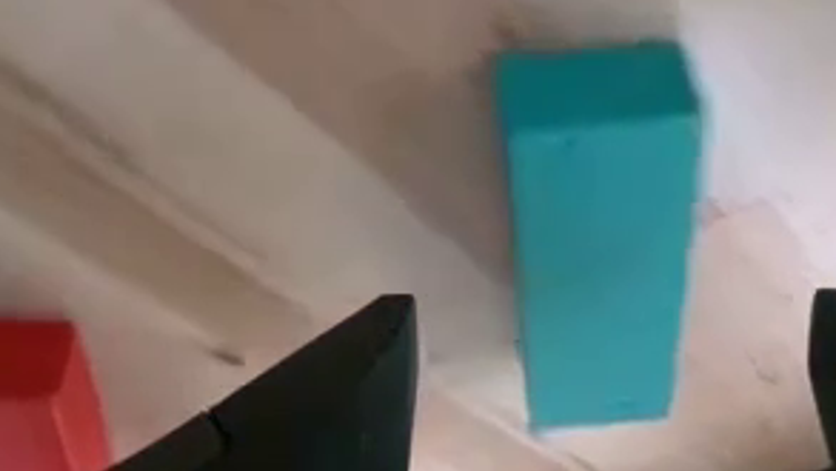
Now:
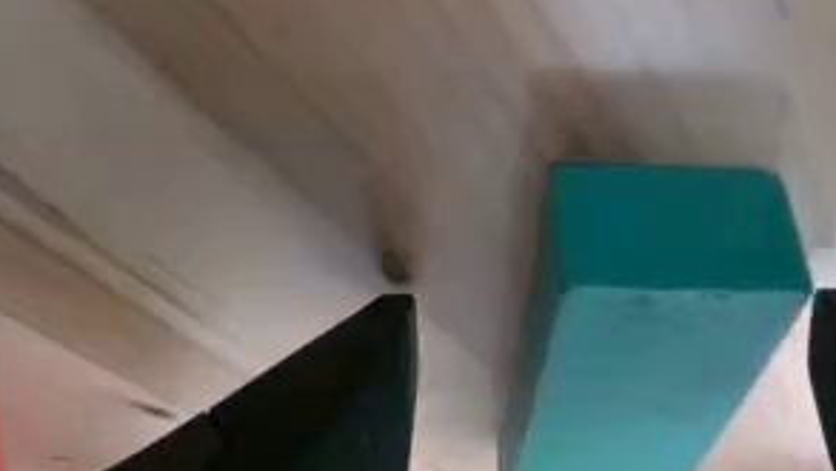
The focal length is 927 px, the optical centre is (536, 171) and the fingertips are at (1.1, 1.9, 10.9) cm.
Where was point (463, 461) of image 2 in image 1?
[493, 382]
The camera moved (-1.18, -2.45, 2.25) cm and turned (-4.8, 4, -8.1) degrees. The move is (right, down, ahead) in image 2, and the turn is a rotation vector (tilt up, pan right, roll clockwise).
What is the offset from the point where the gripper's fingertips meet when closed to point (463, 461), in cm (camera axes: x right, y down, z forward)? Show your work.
Same point in image 1: (493, 382)
Lens distortion: small
With the camera's turn undone = (493, 382) rotated by (4.8, -4, 8.1) degrees = (405, 290)
Shift in y = 290 - 461 = -171 px
Pixels from centre = 290 - 171 = 119 px
Depth = (focal length · move down - pixels from centre · move ahead) / shift = (927 · (-2.45) - 119 · 2.25) / (-171) = (-2271.15 - 267.75) / (-171) = -2538.9 / (-171) = 14.8 cm
Right of the camera = (x - centre x) · depth / focal length = (463 - 536) · 14.8 / 927 = -1.2 cm
Down from the camera = (y - centre y) · depth / focal length = (461 - 171) · 14.8 / 927 = 4.6 cm
Offset = (right, down, depth) - fingertips = (-1.2, 4.6, 14.8) - (1.1, 1.9, 10.9) = (-2.3, 2.7, 3.9) cm
Between the fingers? no
